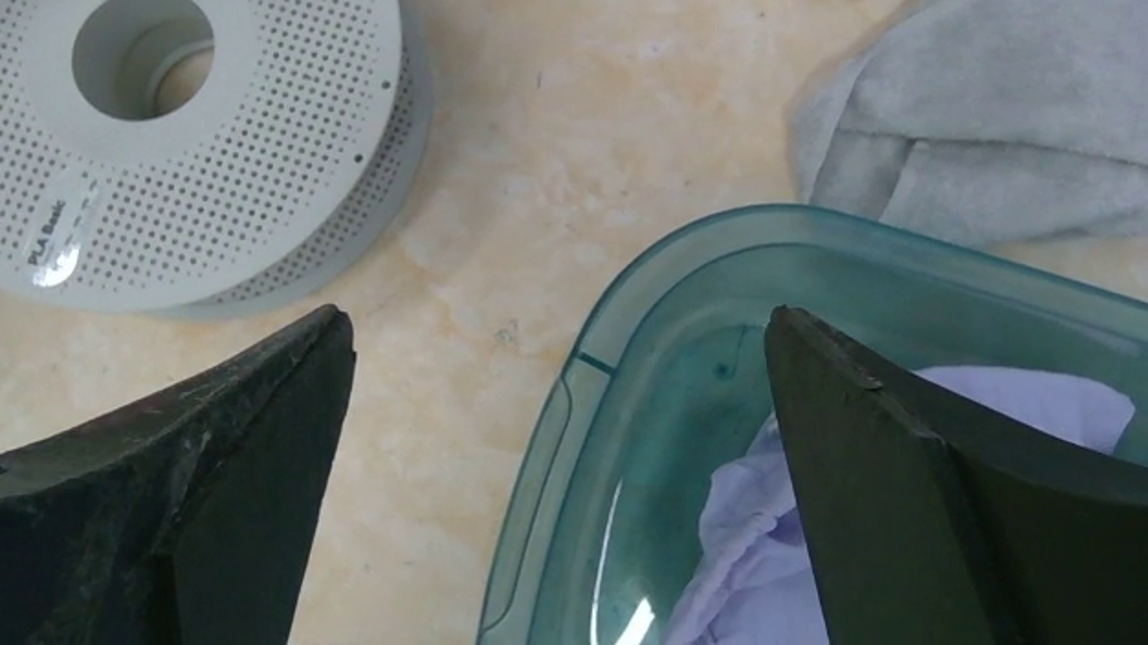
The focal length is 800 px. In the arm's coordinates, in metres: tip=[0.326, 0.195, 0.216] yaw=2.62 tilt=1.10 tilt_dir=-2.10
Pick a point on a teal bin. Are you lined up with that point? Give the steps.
Teal bin: at (657, 407)
Where the gripper would land if lowered straight down: (557, 363)
Offset right in the image ~ 0.043 m
Offset up in the image ~ -0.019 m
Image right, in the arm's axes = (cos(yaw), sin(yaw)) = (cos(2.62), sin(2.62)) = (-0.867, 0.498)
Image up, in the arm's axes = (-sin(yaw), cos(yaw)) = (-0.498, -0.867)
Move = offset right * image right + offset up * image up = 0.043 * (-0.867, 0.498) + (-0.019) * (-0.498, -0.867) = (-0.028, 0.038) m
New position = tip + move = (0.326, 0.195) + (-0.028, 0.038) = (0.298, 0.233) m
Distance to move = sqrt((-0.028)**2 + 0.038**2) = 0.047 m
Lined up (within 0.02 m)? 0.047 >= 0.02, so no
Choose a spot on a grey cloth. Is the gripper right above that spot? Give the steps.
Grey cloth: at (1101, 81)
Where the gripper would land if lowered straight down: (557, 363)
Offset right in the image ~ 0.222 m
Offset up in the image ~ 0.114 m
Image right, in the arm's axes = (cos(yaw), sin(yaw)) = (cos(2.62), sin(2.62)) = (-0.867, 0.498)
Image up, in the arm's axes = (-sin(yaw), cos(yaw)) = (-0.498, -0.867)
Move = offset right * image right + offset up * image up = 0.222 * (-0.867, 0.498) + 0.114 * (-0.498, -0.867) = (-0.249, 0.012) m
New position = tip + move = (0.326, 0.195) + (-0.249, 0.012) = (0.077, 0.207) m
Distance to move = sqrt((-0.249)**2 + 0.012**2) = 0.249 m
Lined up (within 0.02 m)? 0.249 >= 0.02, so no
